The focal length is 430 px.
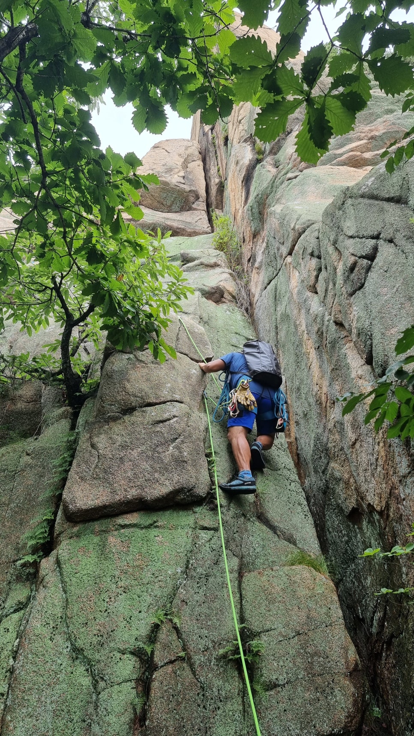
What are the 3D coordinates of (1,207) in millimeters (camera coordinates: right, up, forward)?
(-1462, 1140, 3035)

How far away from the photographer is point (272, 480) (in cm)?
483

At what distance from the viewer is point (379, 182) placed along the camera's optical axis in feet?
13.3

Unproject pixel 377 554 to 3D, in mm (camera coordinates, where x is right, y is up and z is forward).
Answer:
(1334, -1458, 3348)

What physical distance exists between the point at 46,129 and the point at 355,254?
284 cm

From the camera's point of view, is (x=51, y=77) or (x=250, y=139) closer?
(x=51, y=77)

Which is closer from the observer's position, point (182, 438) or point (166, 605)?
point (166, 605)

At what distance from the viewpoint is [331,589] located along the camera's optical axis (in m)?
3.52

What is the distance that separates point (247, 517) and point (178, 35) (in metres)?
3.76

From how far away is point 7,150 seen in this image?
2.78 meters

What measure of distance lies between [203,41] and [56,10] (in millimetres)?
695

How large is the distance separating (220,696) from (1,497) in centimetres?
263

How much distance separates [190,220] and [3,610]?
13.2m

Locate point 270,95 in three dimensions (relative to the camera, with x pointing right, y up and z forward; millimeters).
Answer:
(193, 831, 1306)

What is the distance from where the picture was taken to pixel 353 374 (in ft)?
12.7

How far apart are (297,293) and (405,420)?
4.28m

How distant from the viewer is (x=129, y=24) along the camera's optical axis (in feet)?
7.97

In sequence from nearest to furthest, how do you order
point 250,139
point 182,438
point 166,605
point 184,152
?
point 166,605 < point 182,438 < point 250,139 < point 184,152

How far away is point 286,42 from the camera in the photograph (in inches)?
47.6

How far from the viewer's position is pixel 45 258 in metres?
3.45

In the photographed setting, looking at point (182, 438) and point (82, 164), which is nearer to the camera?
point (82, 164)

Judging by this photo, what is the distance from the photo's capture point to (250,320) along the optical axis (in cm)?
834

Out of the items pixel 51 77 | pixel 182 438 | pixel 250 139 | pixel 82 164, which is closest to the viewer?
pixel 51 77
